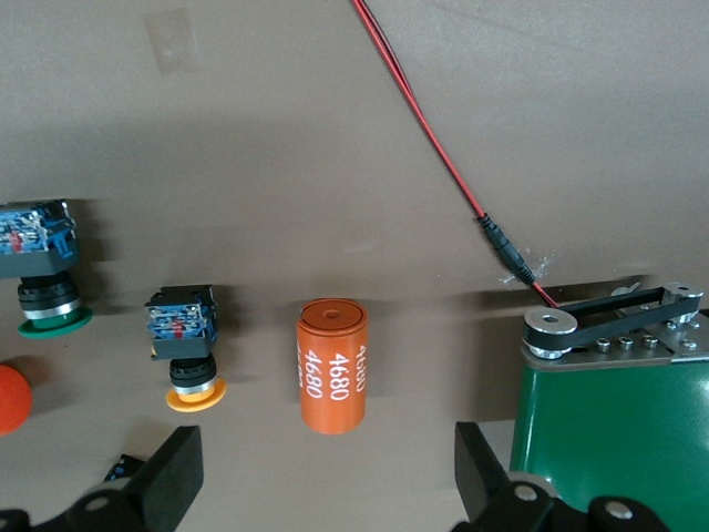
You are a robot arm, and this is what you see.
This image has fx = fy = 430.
the spot at (146,436) or the spot at (244,217) farther away:
The spot at (146,436).
camera depth of the spot at (473,474):
124 millimeters.
range to the spot at (397,302):
296 millimeters.
depth at the spot at (223,388):
295 millimeters.
depth at the spot at (229,178):
256 millimeters.
the spot at (63,57) camera range:
225 millimeters.
line length the spot at (63,57) to the spot at (146,436):
261 millimeters.
